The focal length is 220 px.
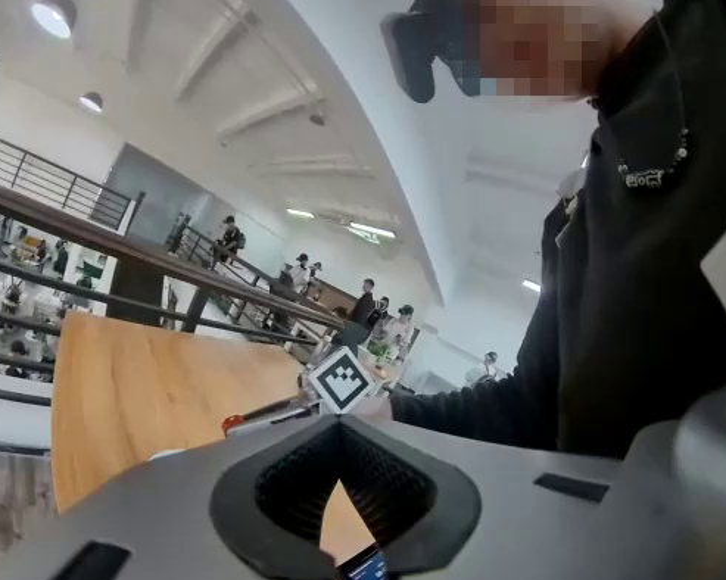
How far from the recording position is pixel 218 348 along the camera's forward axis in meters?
0.73

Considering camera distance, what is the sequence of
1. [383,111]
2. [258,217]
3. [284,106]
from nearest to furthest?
1. [383,111]
2. [284,106]
3. [258,217]

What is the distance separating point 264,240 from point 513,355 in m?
6.23

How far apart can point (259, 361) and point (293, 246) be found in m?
5.83

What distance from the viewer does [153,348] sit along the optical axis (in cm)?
47.9

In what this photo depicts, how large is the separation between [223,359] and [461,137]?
2.79 metres

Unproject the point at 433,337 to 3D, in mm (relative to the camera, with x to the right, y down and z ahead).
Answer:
(1470, 974, 4466)

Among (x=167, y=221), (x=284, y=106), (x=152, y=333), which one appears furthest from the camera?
(x=167, y=221)

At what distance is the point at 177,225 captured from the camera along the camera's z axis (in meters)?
4.42

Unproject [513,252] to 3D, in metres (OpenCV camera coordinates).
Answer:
(2.539, -0.658, 3.444)

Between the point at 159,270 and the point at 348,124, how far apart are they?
3.898 ft

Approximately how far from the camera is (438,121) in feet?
5.49

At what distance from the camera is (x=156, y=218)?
394.1 cm

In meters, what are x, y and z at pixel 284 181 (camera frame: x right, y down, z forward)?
(-1.959, -2.839, 5.269)

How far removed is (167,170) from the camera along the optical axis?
3.71 meters

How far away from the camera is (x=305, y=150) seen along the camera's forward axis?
397.9 cm

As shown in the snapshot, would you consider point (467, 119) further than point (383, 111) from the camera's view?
Yes

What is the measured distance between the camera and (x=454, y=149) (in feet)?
6.81

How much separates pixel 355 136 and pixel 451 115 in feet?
4.27

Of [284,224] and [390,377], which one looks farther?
[284,224]

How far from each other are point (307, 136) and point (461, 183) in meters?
2.82

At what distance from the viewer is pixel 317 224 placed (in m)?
6.13

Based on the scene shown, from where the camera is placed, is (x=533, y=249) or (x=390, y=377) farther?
(x=533, y=249)
